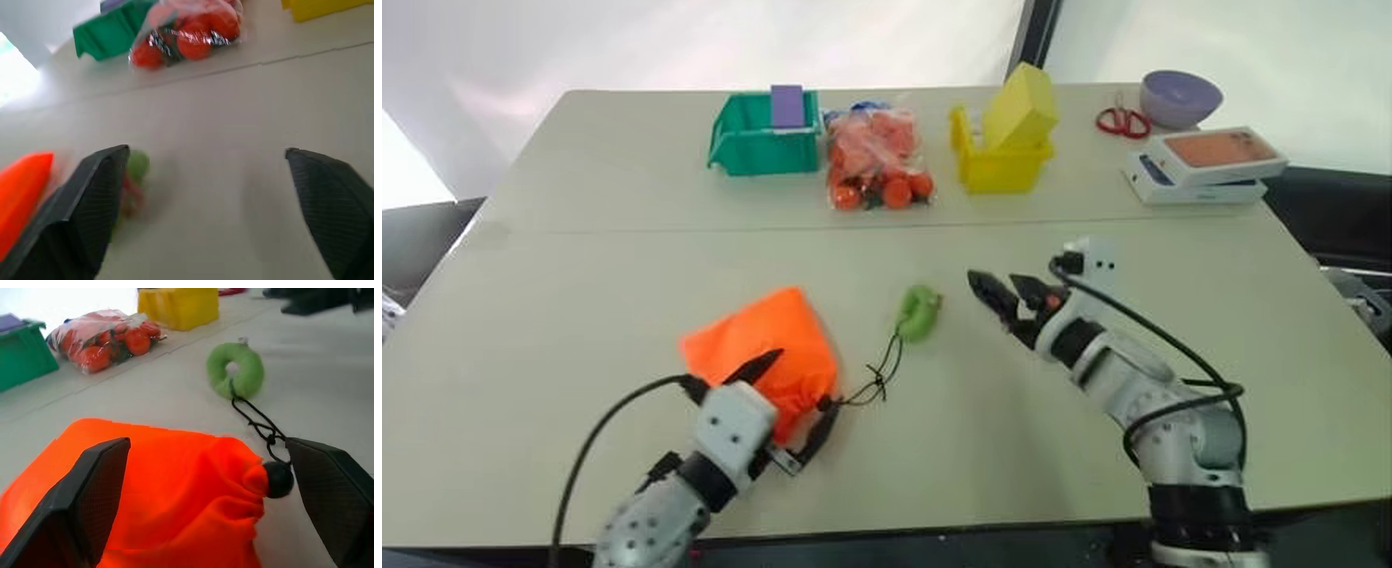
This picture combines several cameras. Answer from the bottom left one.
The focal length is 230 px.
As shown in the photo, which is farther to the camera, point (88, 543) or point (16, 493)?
point (16, 493)

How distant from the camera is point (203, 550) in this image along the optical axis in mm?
86

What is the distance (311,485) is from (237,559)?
0.132 feet

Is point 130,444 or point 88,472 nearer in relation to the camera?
point 88,472

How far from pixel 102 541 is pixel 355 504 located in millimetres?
73

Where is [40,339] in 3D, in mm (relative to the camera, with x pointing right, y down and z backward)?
(-240, -148, -376)

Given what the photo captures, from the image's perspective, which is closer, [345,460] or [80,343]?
[345,460]

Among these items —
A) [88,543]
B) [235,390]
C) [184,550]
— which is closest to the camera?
[88,543]

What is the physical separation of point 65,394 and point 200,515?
29.0 cm

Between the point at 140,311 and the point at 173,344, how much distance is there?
20.7cm

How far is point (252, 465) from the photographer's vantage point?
0.325 feet

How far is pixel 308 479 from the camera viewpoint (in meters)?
0.08

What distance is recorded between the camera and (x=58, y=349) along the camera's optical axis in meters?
0.42

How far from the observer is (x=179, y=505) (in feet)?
0.32

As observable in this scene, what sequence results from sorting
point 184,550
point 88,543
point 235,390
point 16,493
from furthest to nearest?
point 235,390 → point 16,493 → point 184,550 → point 88,543

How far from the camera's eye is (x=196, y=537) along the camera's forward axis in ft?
0.28

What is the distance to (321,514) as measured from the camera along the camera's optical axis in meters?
0.07

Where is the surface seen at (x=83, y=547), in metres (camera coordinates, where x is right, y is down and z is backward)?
(-0.028, 0.033, -0.062)

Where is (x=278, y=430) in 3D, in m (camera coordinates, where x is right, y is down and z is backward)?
(0.069, 0.001, -0.175)

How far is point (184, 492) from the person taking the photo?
0.325 ft

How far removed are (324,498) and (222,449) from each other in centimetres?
4.6

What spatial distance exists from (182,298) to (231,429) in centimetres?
33.5

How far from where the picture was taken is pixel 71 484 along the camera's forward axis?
63mm
